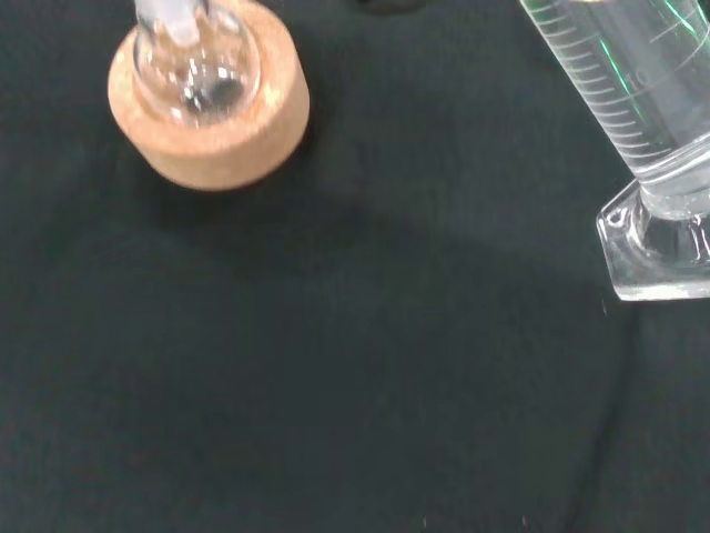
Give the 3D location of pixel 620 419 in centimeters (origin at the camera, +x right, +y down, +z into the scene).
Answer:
(9.4, 5.4, 24.4)

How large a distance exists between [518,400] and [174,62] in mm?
181

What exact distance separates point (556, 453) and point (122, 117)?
8.26 inches

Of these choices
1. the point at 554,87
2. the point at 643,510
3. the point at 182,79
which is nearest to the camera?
the point at 643,510

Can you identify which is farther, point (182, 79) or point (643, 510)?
point (182, 79)

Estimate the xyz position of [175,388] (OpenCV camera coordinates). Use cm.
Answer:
(-7.1, 4.7, 26.4)

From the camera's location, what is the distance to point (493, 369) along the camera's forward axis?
25.4 cm

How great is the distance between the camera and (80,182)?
30.1 centimetres

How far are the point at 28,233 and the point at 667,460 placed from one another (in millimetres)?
268

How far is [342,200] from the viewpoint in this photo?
0.285 m

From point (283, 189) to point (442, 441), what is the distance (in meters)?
0.123

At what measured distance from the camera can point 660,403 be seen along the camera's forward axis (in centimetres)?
24.4

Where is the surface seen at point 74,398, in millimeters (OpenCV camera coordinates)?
(-111, 51, 267)

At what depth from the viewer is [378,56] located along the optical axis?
0.308 meters

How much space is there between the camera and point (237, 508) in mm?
247

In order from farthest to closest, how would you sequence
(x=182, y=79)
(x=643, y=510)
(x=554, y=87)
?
(x=554, y=87)
(x=182, y=79)
(x=643, y=510)

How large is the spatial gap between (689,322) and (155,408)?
0.203 metres

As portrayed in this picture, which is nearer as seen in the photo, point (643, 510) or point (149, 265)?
point (643, 510)

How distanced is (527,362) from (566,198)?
7.0 cm

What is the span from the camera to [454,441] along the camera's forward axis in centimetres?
24.7

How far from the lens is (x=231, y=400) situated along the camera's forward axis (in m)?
0.261

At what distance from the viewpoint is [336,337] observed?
10.43 inches

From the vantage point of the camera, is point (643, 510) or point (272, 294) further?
point (272, 294)
